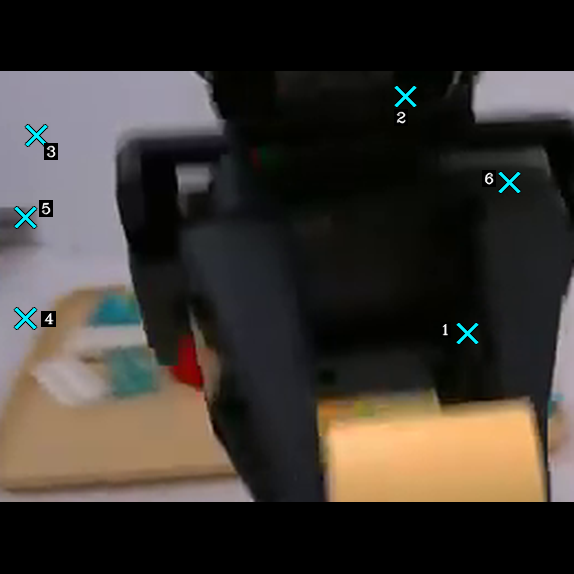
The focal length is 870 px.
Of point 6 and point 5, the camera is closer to point 6.
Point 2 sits 153 millimetres from the camera.
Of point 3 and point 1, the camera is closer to point 1.
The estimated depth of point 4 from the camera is 756 millimetres.
